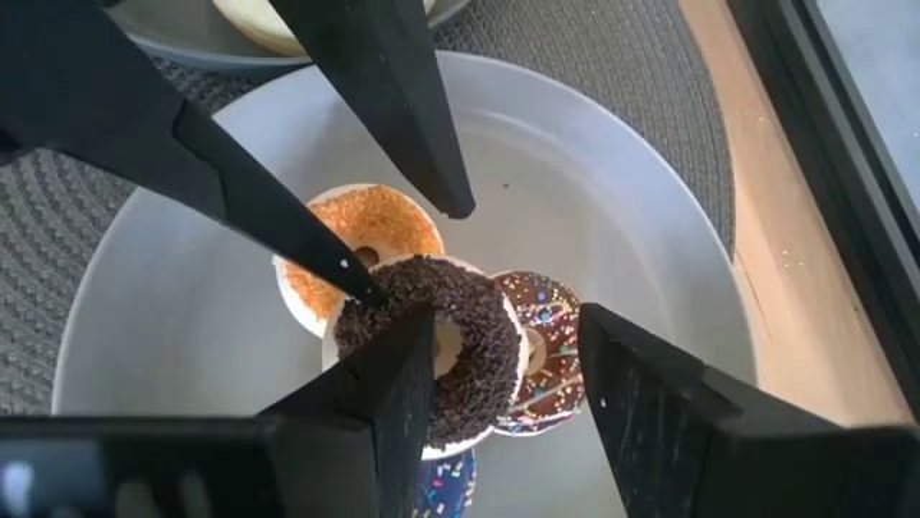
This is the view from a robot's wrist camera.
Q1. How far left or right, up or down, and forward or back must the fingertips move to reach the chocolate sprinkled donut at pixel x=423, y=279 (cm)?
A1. left 1.9, up 1.3 and forward 0.3

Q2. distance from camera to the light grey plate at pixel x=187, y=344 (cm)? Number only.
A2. 13.4

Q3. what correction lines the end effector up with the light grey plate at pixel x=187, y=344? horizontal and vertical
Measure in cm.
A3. left 8.9 and down 1.5

